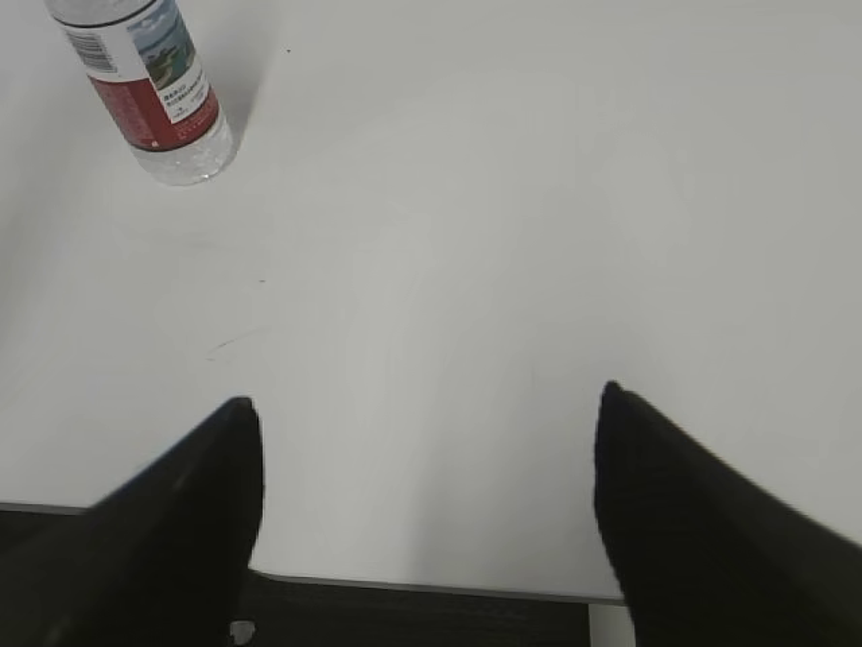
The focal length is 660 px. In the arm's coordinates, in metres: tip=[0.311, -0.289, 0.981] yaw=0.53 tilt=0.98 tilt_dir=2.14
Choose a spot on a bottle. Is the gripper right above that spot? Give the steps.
Bottle: pixel (132, 46)
Going straight down, the gripper lands at: (447, 605)
Offset right in the image ≈ -0.160 m
Offset up in the image ≈ 0.267 m
Image right, in the arm's axes = (cos(yaw), sin(yaw)) = (cos(0.53), sin(0.53)) = (0.863, 0.506)
Image up, in the arm's axes = (-sin(yaw), cos(yaw)) = (-0.506, 0.863)
Move = offset right × image right + offset up × image up = -0.160 × (0.863, 0.506) + 0.267 × (-0.506, 0.863) = (-0.273, 0.149) m
Target = tip + move = (0.311, -0.289) + (-0.273, 0.149) = (0.038, -0.140) m
Distance to move = √((-0.273)² + 0.149²) = 0.311 m
Lined up (within 0.02 m)? 0.311 ≥ 0.02, so no
